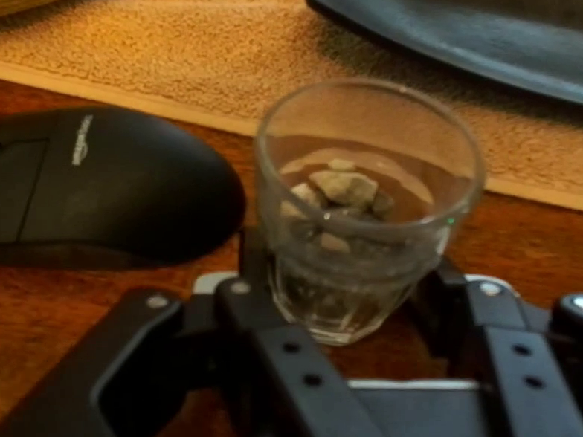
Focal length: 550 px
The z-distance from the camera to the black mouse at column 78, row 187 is 6 in.
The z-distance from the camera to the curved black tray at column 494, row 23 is 10 in.
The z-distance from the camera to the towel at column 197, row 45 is 9 in.
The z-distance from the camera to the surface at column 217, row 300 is 5 in.
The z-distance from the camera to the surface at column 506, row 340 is 4 in.
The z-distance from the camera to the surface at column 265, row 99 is 9 in.
